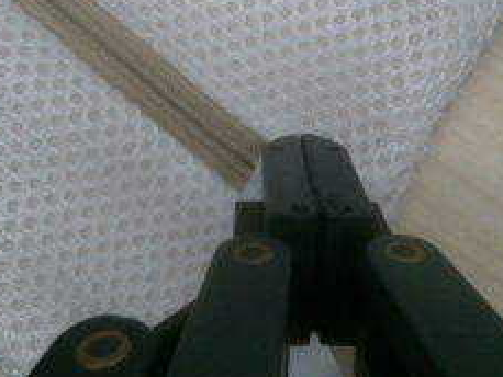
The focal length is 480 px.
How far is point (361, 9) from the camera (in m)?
0.12
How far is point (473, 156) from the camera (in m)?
0.11
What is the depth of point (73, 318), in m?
0.10
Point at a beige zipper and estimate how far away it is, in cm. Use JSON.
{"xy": [106, 44], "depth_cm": 12.5}
